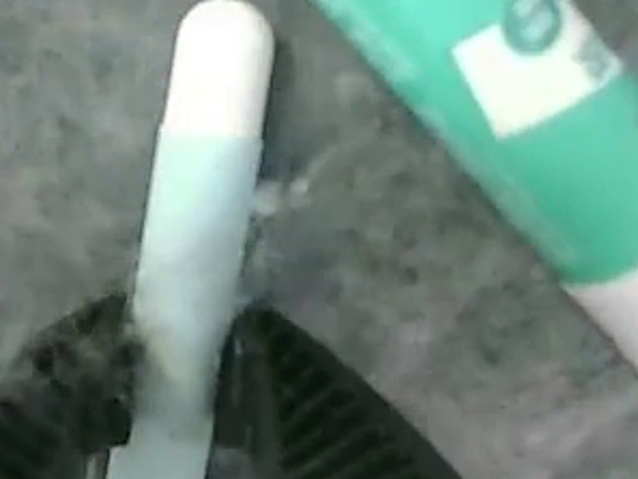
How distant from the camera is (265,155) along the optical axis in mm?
118

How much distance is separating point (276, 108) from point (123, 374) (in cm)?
3.7

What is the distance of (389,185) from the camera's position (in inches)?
4.67

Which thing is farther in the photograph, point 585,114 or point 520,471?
point 520,471

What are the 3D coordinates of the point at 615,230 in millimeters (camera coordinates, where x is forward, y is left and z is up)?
(103, -30, 1)

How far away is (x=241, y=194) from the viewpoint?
0.382ft

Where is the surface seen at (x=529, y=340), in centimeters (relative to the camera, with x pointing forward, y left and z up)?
(12.4, -2.6, -1.2)

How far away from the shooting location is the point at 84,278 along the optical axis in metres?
0.121

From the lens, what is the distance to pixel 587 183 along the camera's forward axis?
0.101 meters

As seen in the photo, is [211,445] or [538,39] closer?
[538,39]

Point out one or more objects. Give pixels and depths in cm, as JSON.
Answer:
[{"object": "slim stick", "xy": [190, 241], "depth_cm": 11.7}, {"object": "glue stick", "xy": [501, 69], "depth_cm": 9.7}]

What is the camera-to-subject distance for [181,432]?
0.120 metres

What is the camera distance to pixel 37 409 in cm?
10.9

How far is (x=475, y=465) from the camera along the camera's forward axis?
0.423ft

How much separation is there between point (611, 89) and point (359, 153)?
0.100 ft

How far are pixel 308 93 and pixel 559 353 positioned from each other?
45mm

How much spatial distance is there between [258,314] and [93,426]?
0.024m
